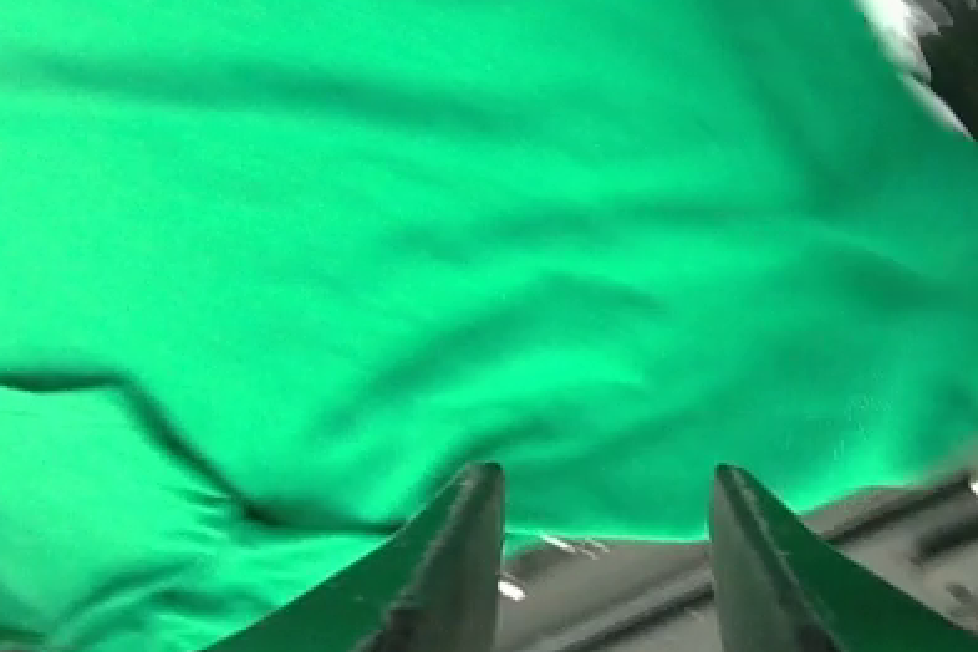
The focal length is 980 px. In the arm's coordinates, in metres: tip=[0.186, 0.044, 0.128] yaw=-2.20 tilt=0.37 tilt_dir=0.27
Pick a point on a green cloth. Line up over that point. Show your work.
Green cloth: at (314, 133)
Going straight down, the gripper lands at: (746, 158)
Error right in the picture ≈ -0.117 m
Error up in the picture ≈ -0.005 m, after correcting for the viewing angle (in raw pixels, the point is above the landing spot)
Picture right, in the arm's axes = (cos(yaw), sin(yaw)) = (cos(-2.20), sin(-2.20)) = (-0.589, -0.808)
Picture up, in the arm's axes = (-sin(yaw), cos(yaw)) = (0.808, -0.589)
Move = error right * picture right + error up * picture up = -0.117 * (-0.589, -0.808) + (-0.005) * (0.808, -0.589) = (0.065, 0.097) m
New position = tip + move = (0.186, 0.044) + (0.065, 0.097) = (0.251, 0.141) m
Distance to move = sqrt(0.065^2 + 0.097^2) = 0.117 m
Lined up before the move (within 0.02 m)? 0.117 >= 0.02, so no
